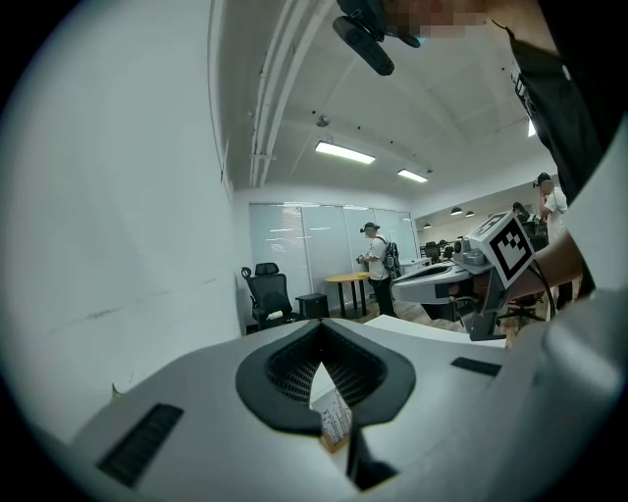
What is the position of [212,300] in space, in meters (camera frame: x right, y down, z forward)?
(-0.665, 0.325, 0.817)

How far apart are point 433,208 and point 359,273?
3699 mm

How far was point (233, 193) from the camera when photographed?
7.636ft

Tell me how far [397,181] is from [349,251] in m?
3.043

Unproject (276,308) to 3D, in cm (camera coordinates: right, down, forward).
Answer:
(-51.9, 76.4, 183.5)

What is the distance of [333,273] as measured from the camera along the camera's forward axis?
313.7cm

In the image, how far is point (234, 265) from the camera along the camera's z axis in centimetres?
206.2

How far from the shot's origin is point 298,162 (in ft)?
9.999

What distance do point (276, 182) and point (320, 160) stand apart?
1.186 m

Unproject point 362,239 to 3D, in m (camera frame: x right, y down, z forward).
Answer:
(1.159, -0.260, 3.591)

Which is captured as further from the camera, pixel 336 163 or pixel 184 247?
pixel 336 163

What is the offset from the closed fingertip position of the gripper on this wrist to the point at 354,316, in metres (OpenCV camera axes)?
(0.699, 1.154, 2.422)

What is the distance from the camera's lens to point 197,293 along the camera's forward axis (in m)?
0.602

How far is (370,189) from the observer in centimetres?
394.1

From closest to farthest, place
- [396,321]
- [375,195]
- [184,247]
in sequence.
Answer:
[184,247], [396,321], [375,195]

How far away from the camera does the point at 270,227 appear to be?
2.706 m

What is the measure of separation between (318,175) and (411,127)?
2430 mm

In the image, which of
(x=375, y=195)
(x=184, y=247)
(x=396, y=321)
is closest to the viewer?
(x=184, y=247)

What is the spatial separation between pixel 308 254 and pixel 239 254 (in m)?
1.293

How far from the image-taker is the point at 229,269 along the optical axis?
63.15 inches

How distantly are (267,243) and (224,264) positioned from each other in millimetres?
1330

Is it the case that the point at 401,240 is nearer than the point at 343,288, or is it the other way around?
the point at 343,288

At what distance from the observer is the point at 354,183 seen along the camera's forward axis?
3.706 m

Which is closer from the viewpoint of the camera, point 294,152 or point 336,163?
point 294,152

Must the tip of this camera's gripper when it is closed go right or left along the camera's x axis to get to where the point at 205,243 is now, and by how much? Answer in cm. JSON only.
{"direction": "left", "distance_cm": 70.8}

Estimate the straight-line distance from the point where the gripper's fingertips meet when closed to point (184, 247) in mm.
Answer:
708

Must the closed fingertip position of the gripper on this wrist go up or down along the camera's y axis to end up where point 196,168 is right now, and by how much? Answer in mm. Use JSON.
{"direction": "up", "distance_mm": 503}
